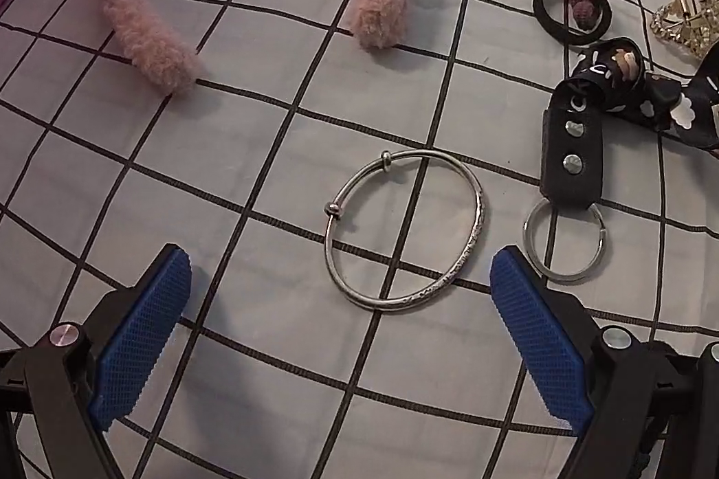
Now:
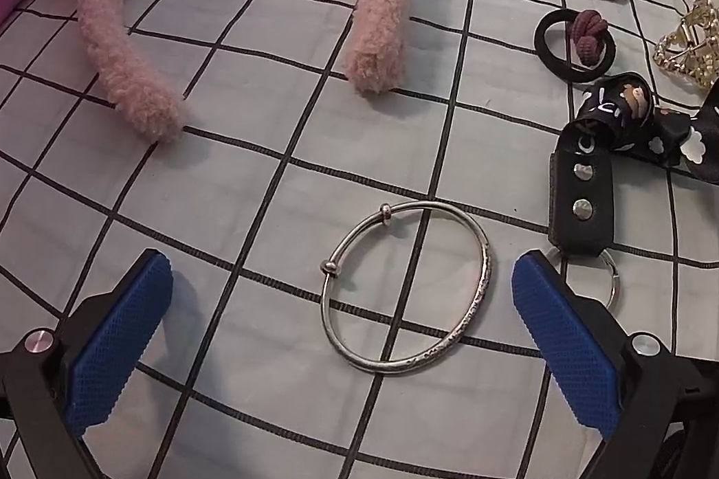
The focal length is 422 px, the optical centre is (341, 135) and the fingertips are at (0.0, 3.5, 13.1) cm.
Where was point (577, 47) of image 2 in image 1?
[574, 12]
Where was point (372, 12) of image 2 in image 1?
out of view
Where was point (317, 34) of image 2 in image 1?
out of view
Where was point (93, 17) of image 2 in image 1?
out of view
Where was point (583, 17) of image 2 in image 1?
out of view
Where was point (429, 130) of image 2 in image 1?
[429, 85]
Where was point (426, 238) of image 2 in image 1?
[424, 185]
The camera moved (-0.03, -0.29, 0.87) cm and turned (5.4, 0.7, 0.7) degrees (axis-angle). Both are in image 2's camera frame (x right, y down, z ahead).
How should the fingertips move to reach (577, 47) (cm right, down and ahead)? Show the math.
In image 1: (574, 12)
Lens distortion: too large to triangulate
Estimated depth ≈ 14.8 cm
Right of the camera ≈ 9.5 cm
Down from the camera ≈ -3.5 cm
Offset = (right, down, depth) − fingertips = (9.5, -3.5, 14.8) − (0.0, 3.5, 13.1) = (9.5, -7.0, 1.7) cm
Would the fingertips close on that exact spot? no
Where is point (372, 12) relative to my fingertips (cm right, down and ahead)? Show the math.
In image 1: out of view, so can't triangulate
Estimated depth ≈ 14.2 cm
Right of the camera ≈ 1.1 cm
Down from the camera ≈ -4.3 cm
Offset = (right, down, depth) − fingertips = (1.1, -4.3, 14.2) − (0.0, 3.5, 13.1) = (1.1, -7.8, 1.1) cm
Would the fingertips close on that exact spot? no
